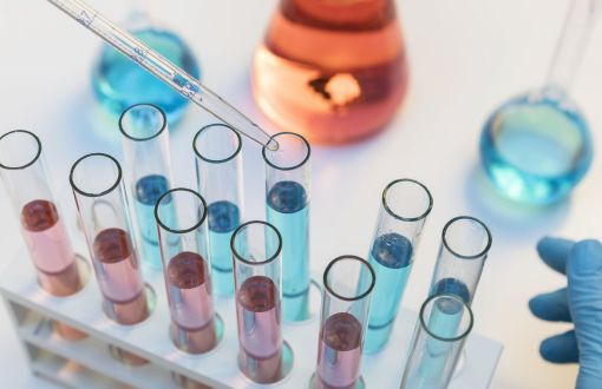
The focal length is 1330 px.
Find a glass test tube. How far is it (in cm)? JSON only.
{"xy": [292, 217], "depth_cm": 44.7}
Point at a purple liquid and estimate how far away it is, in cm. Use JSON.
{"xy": [260, 329], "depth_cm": 43.7}
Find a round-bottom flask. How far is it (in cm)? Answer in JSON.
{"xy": [536, 147], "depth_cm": 53.7}
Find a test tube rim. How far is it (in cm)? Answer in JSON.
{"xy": [442, 337], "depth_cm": 40.5}
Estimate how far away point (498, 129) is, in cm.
54.2
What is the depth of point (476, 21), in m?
0.62
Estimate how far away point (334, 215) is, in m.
0.55
